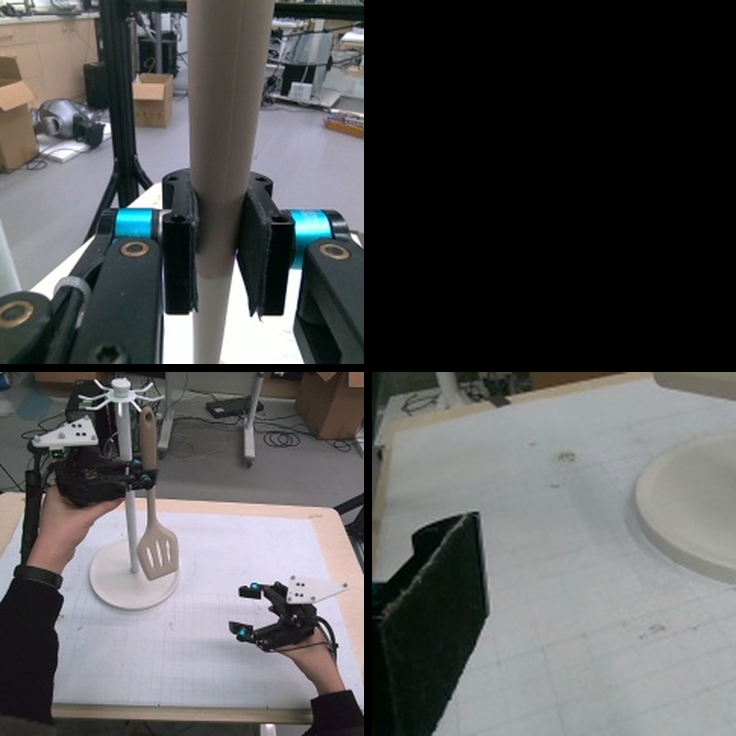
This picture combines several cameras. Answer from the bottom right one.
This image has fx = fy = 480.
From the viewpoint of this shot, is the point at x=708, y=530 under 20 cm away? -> no
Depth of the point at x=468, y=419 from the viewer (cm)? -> Close to 58.6 cm.
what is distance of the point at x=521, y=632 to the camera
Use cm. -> I'd say 28.5 cm.
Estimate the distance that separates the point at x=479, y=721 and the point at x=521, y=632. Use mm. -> About 58 mm, straight-line.
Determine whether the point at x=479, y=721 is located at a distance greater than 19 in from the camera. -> no
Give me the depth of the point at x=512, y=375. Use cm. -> It's 252.3 cm away.
